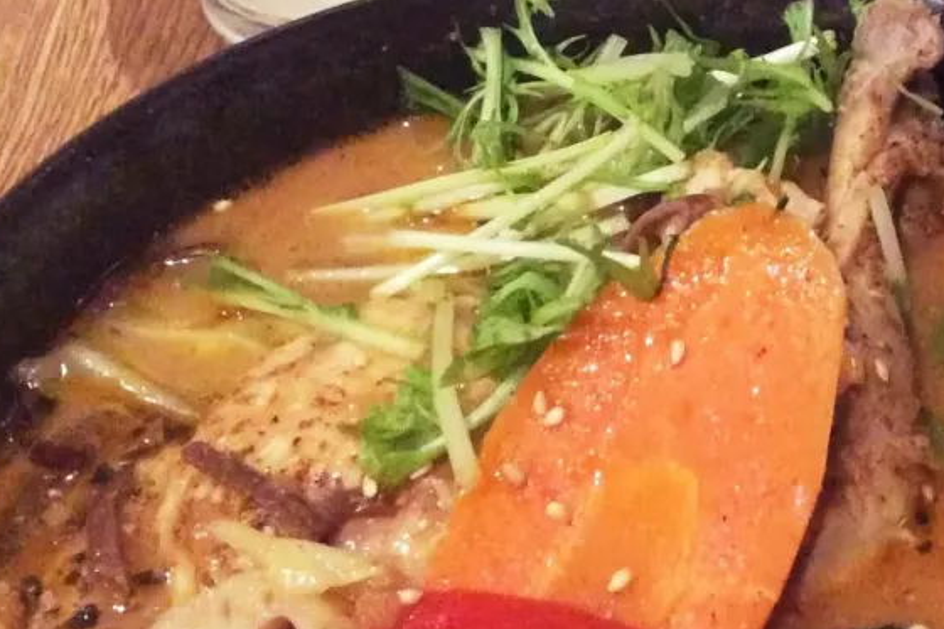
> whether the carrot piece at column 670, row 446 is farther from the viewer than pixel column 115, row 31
no
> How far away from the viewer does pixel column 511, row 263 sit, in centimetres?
38.7 cm
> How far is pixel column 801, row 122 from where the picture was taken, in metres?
0.406 m
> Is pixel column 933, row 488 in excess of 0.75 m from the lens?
no
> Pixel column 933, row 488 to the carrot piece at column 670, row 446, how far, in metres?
0.043 m
